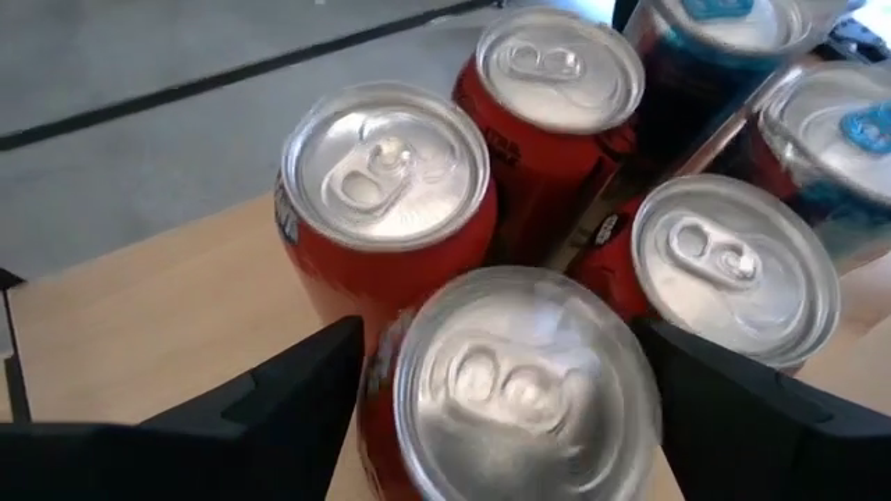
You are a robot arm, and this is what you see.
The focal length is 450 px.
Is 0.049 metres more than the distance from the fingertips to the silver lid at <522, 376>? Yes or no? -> yes
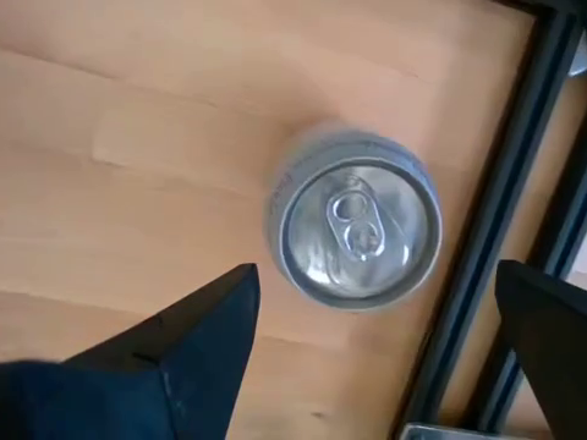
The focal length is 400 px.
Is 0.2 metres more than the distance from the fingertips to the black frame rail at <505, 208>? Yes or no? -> yes
